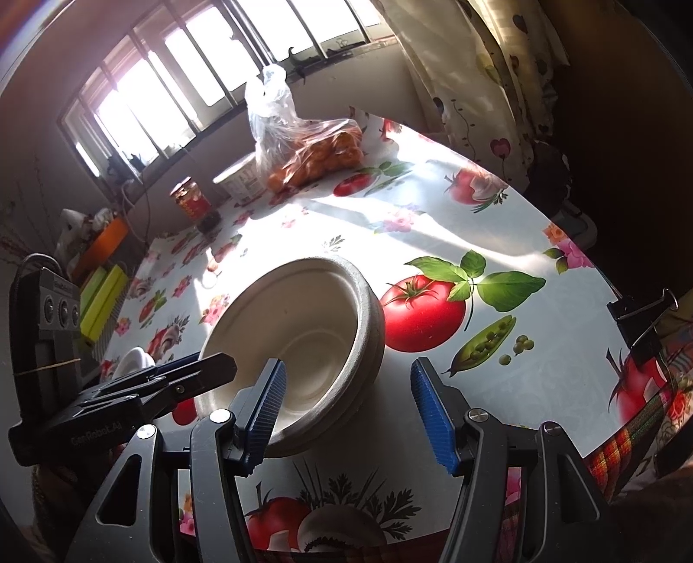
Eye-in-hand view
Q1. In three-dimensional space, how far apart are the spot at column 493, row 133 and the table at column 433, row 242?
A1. About 36.4 centimetres

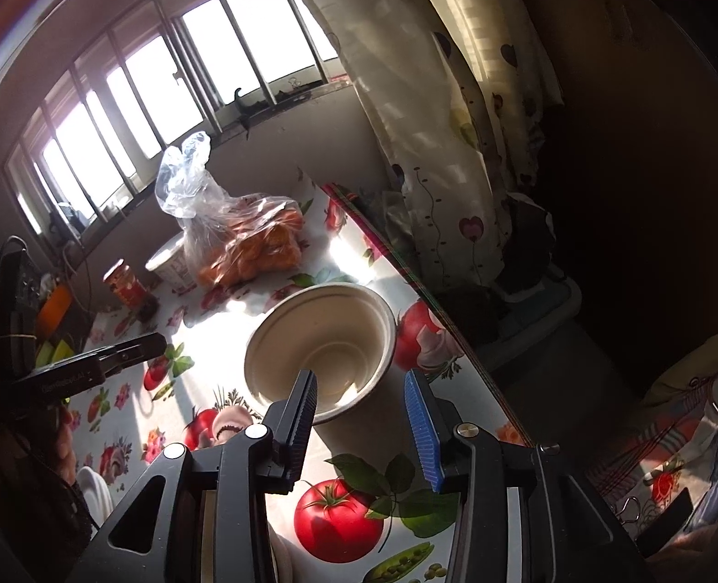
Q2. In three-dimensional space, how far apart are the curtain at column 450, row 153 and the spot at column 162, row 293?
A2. About 65.1 centimetres

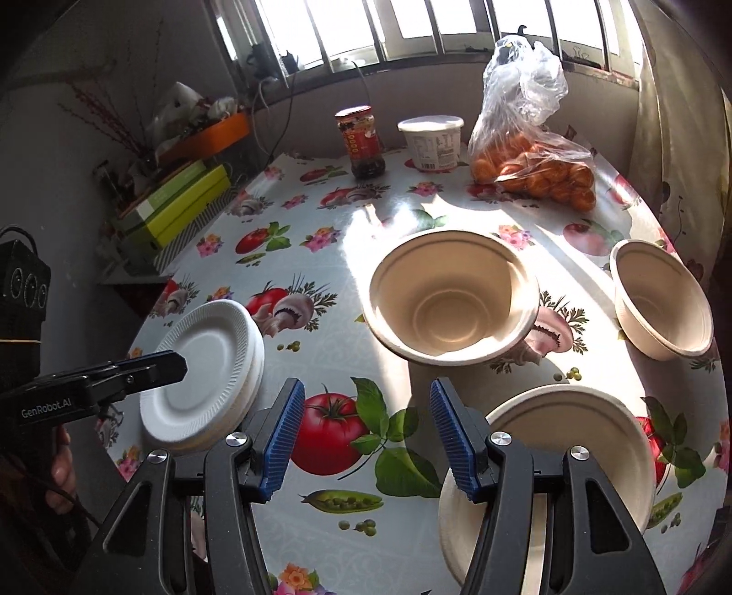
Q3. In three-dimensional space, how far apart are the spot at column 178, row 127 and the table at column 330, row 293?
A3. About 76.8 centimetres

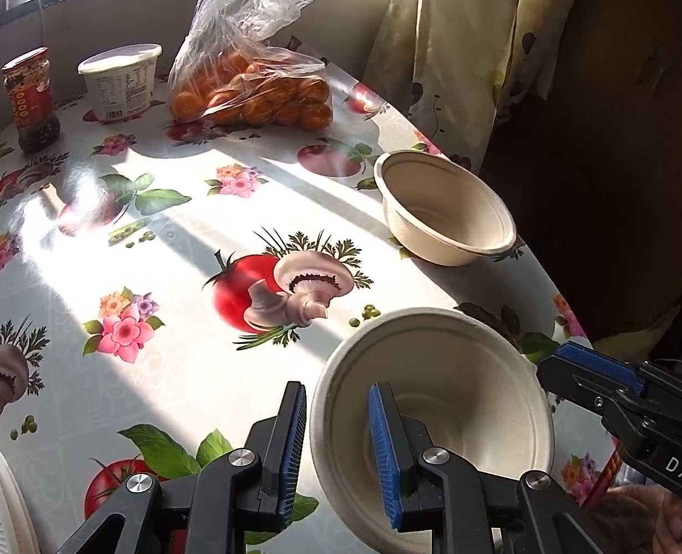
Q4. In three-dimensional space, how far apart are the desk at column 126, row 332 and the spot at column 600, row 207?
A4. About 98.7 centimetres

